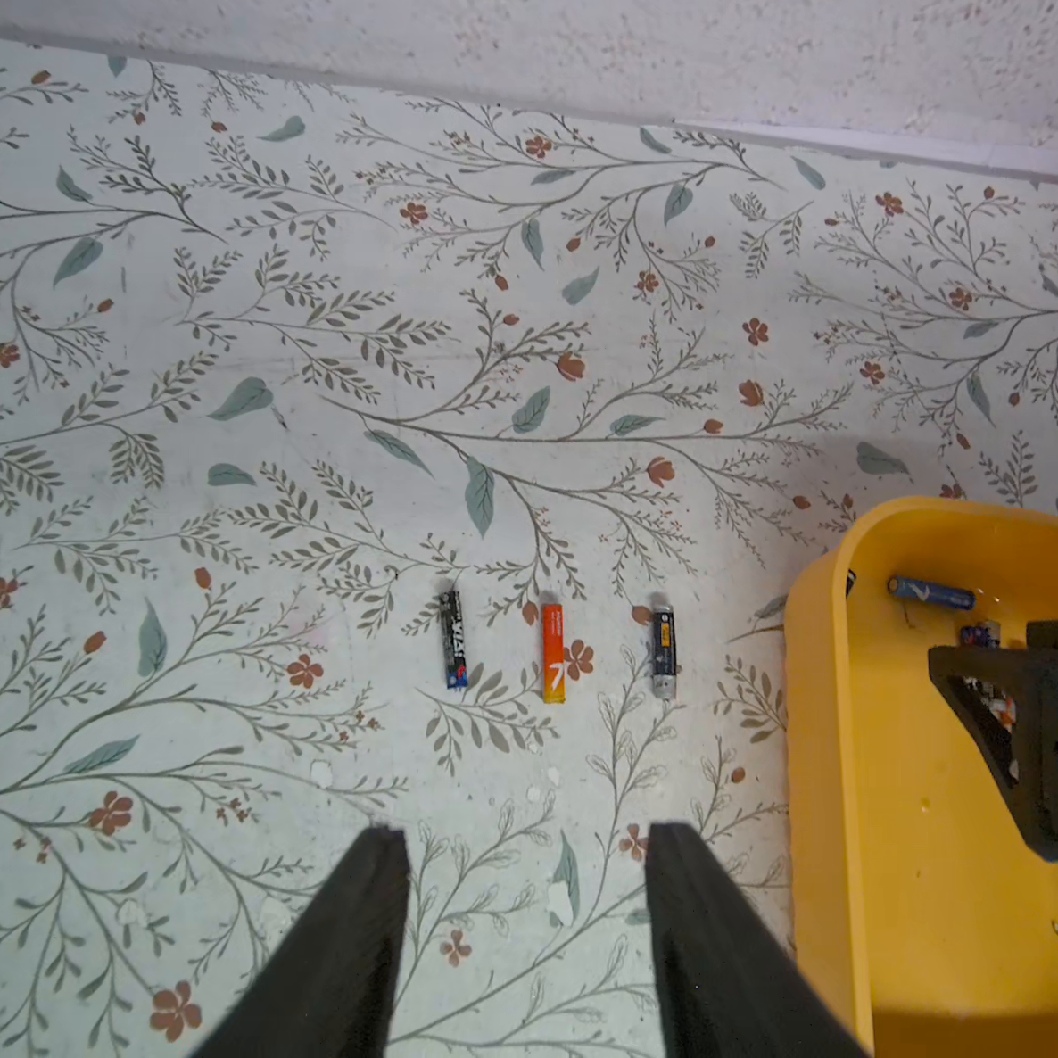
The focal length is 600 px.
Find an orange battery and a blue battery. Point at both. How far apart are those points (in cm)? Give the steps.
Orange battery: at (550, 609), depth ≈ 28.3 cm
Blue battery: at (907, 587), depth ≈ 30.5 cm
Gap across the image ≈ 18.3 cm
Depth gap = 30.5 − 28.3 = 2.2 cm
Distance = √(gap across the image² + depth gap²) = √(18.3² + 2.2²) = 18.4 cm
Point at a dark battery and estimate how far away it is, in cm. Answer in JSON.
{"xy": [450, 599], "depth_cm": 27.7}
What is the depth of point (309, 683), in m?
0.270
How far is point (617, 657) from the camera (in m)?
0.290
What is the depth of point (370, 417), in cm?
30.9
